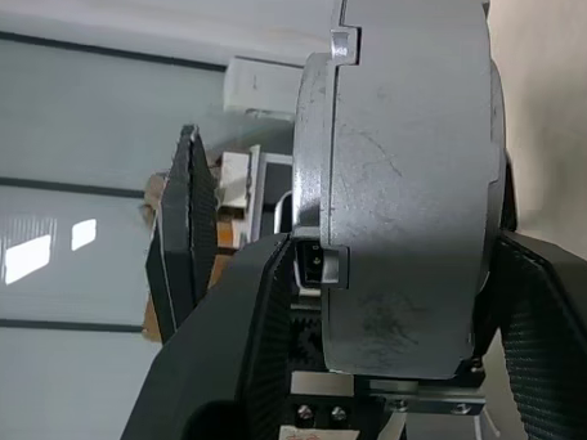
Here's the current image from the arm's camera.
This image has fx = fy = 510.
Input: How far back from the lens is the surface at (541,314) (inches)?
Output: 2.9 in
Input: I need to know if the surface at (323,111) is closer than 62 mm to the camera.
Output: Nope
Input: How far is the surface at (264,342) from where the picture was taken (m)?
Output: 0.068 m
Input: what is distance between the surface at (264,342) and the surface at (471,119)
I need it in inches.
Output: 1.9 in
